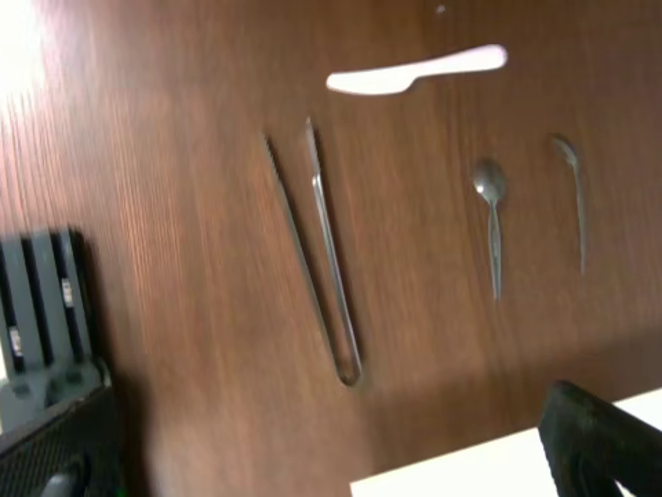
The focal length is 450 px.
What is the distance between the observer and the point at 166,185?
1.200 feet

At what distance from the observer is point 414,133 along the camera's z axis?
406 millimetres

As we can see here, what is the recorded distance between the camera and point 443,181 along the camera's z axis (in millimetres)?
410

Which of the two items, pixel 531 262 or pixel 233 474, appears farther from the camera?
pixel 531 262

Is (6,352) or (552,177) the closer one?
(6,352)

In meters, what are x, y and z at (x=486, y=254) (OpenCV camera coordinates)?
(0.144, 0.006, 0.414)

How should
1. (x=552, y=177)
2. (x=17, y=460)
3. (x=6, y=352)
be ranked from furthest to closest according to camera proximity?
(x=552, y=177) > (x=6, y=352) > (x=17, y=460)

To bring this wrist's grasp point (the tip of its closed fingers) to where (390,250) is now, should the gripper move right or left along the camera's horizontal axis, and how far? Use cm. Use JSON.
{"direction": "right", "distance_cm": 5.3}

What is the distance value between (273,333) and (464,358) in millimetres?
174

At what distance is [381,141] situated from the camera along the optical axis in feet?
1.314

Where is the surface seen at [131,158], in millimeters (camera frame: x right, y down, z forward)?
(-161, -73, 362)

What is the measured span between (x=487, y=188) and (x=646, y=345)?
229 millimetres

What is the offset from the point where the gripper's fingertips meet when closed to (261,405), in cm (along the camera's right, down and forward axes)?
(-5.7, 9.6, 27.6)

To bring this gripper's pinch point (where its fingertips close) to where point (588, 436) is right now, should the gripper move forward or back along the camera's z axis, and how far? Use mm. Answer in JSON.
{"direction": "back", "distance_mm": 17}

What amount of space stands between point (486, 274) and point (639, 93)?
0.254m

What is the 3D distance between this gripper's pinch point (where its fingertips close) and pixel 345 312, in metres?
0.292

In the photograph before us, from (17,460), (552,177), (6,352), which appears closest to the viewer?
(17,460)

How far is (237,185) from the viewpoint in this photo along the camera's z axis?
376mm

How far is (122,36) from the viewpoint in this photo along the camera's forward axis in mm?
364

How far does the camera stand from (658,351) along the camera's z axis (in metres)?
0.443

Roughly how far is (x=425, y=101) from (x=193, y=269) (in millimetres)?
254

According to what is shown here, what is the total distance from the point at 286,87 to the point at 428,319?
239 millimetres

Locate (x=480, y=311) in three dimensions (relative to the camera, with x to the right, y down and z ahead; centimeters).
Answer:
(13.7, 5.8, 41.0)

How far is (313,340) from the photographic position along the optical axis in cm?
38.2

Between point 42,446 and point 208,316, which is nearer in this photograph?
point 42,446

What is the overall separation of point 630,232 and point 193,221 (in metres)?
0.420

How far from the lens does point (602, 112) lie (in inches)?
17.46
